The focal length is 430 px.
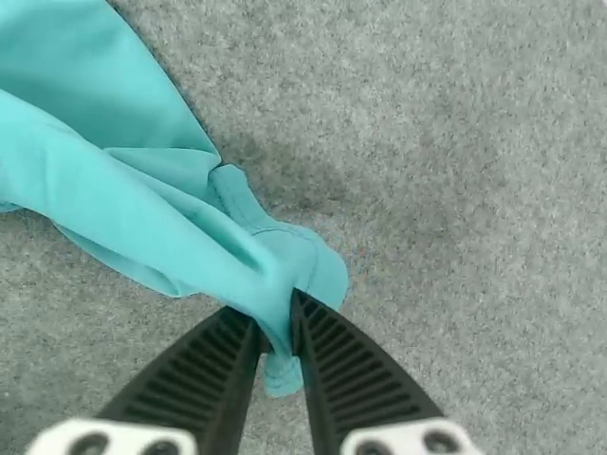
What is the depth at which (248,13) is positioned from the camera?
24.5cm

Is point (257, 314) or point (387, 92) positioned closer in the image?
point (257, 314)

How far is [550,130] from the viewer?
32.4 centimetres

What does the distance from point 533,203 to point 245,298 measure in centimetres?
28.6

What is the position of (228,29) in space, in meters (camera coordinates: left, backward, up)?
(0.048, -0.244, 0.113)

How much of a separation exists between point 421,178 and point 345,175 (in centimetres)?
5.7

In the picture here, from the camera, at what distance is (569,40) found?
0.31 metres

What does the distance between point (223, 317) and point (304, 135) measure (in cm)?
17.5

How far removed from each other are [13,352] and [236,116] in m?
0.18

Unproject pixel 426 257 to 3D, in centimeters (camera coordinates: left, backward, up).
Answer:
(-8.3, -31.3, -2.1)

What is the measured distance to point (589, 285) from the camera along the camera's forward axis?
0.37m

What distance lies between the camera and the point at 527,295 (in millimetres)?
349

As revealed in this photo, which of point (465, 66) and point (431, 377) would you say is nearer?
point (465, 66)

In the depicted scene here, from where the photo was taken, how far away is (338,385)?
9.3 cm

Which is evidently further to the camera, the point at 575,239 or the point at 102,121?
the point at 575,239

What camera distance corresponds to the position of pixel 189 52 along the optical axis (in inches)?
9.44

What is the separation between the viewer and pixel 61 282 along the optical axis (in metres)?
0.24

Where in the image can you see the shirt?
(142, 218)
